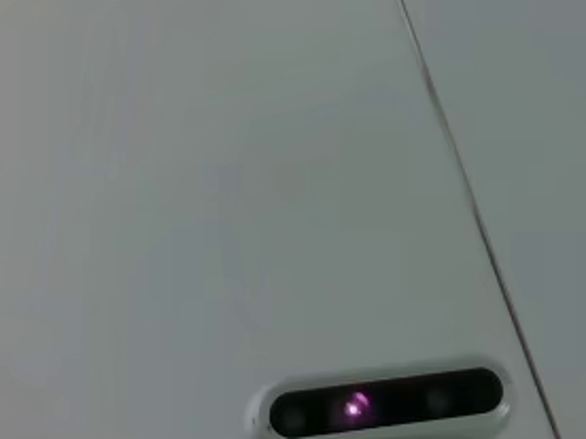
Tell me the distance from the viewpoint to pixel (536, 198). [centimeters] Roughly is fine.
82 centimeters
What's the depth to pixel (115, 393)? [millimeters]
825 millimeters
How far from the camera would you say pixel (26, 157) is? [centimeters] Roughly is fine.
84 centimeters
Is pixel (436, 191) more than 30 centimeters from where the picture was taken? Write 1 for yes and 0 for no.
1
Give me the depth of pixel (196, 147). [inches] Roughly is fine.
33 inches
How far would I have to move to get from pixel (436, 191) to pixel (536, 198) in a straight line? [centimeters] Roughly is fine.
6 centimeters
